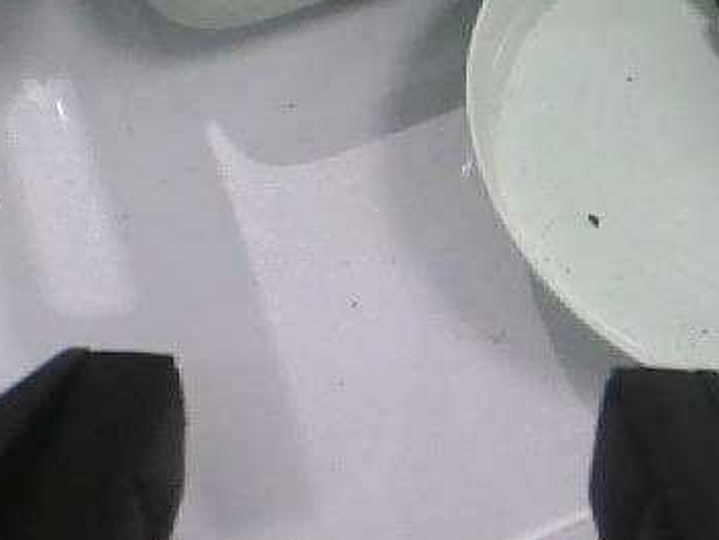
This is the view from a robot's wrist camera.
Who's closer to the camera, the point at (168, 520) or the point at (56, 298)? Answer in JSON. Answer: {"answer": "point at (168, 520)"}
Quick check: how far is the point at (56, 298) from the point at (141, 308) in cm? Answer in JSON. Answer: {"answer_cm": 3.0}
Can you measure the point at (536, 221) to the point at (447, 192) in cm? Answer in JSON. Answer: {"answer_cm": 3.3}
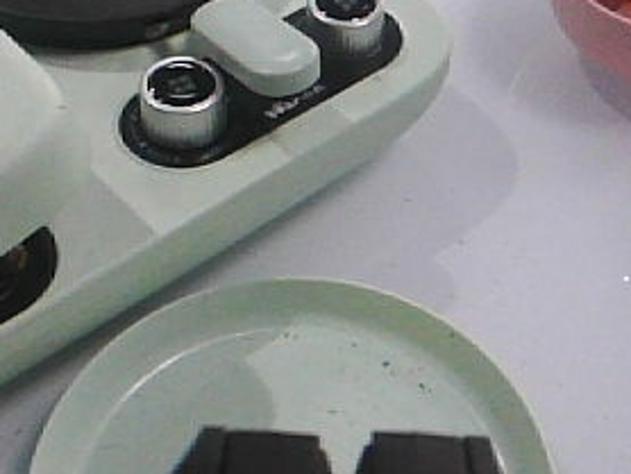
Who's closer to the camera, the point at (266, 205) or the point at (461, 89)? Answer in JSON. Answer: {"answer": "point at (266, 205)"}
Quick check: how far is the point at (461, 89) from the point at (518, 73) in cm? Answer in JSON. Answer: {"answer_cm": 3.2}
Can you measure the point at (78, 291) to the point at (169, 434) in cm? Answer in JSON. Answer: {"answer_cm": 6.5}
